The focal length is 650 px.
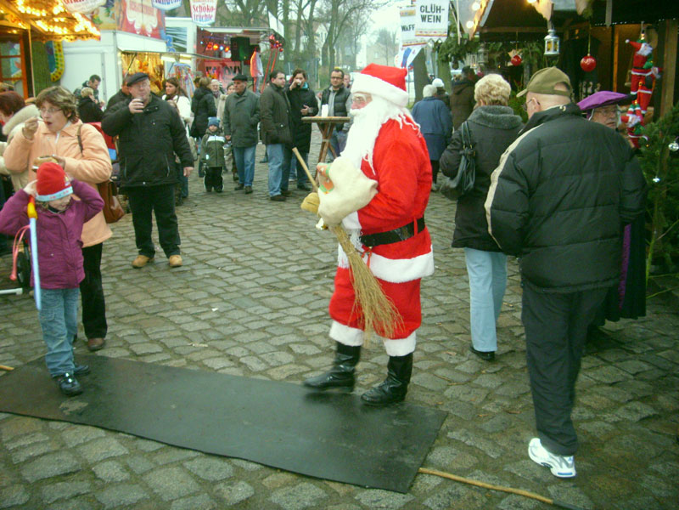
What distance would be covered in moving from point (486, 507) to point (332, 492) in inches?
27.6

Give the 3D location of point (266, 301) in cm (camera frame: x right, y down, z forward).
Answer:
(-65, 41, 580)

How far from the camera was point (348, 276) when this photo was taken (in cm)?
362

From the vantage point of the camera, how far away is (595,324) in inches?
183

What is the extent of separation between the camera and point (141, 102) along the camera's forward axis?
6.33m

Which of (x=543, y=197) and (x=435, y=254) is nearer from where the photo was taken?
(x=543, y=197)

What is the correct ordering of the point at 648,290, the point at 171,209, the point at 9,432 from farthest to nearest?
the point at 171,209, the point at 648,290, the point at 9,432

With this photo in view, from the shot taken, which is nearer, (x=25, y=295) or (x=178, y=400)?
(x=178, y=400)

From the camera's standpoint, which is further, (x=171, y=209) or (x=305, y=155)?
(x=305, y=155)

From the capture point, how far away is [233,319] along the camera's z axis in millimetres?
5367

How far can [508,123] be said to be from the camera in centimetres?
420

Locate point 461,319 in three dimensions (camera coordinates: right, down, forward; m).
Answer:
(0.99, 0.52, 5.28)

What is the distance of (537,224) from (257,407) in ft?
6.30

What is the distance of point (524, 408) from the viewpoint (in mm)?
3811

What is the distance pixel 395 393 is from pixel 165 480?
1.37 meters

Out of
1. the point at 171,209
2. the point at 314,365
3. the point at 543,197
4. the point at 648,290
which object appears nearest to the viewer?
the point at 543,197

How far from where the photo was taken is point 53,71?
14773mm

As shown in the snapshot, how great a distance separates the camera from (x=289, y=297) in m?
5.88

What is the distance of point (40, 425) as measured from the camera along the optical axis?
369 cm

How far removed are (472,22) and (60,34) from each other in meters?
6.91

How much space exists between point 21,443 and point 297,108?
8021mm

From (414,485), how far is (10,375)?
113 inches

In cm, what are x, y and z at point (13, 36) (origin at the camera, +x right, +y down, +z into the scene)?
(-544, -365, 1085)
